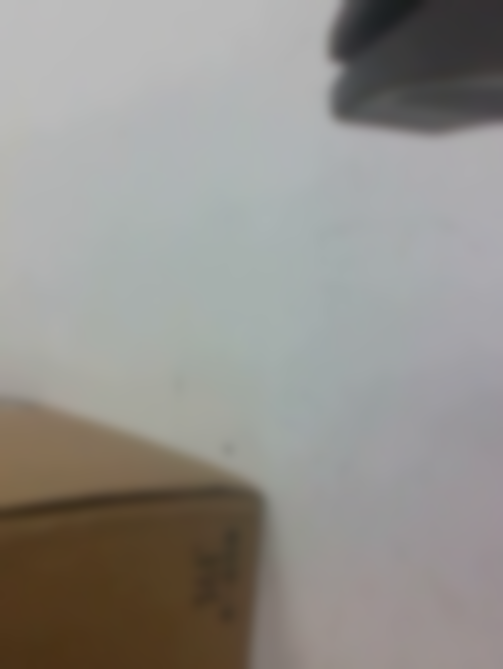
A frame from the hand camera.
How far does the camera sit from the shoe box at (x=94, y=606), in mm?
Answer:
about 259 millimeters
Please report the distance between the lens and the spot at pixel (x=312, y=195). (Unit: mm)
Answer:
about 301 millimeters
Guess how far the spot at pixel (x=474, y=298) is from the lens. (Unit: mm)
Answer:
about 246 millimeters
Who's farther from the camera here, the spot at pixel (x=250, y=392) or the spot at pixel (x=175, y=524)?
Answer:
the spot at pixel (x=250, y=392)
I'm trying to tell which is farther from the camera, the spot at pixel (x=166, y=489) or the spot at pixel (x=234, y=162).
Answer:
the spot at pixel (x=234, y=162)
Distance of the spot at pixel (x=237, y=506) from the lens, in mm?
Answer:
about 304 millimeters
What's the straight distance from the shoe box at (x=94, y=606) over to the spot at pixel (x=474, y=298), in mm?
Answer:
about 163 millimeters
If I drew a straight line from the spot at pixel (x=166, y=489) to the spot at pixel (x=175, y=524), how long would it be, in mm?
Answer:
about 13 millimeters
